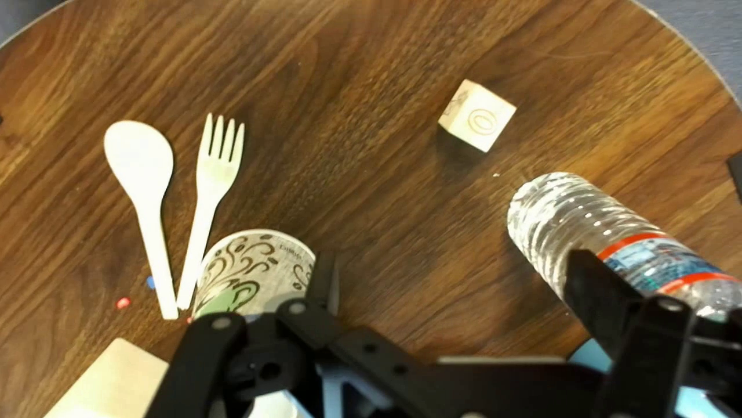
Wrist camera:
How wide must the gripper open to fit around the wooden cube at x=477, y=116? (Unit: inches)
~1.5 inches

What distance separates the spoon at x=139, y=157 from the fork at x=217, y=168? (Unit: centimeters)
~4.4 centimeters

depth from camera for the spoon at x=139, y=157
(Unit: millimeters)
~257 millimeters

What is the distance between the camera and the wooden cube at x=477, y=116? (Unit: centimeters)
~24.3 centimeters

